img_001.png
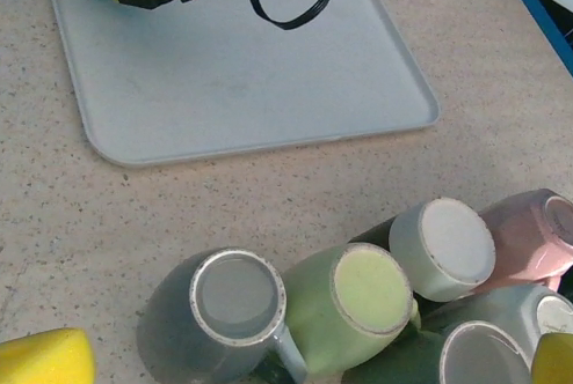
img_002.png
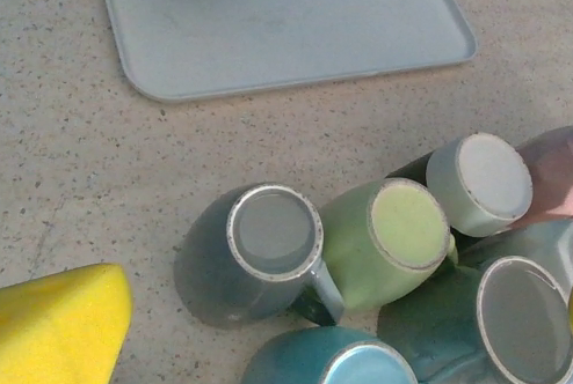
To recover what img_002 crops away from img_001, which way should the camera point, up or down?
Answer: Up
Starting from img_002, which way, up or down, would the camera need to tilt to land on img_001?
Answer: Up
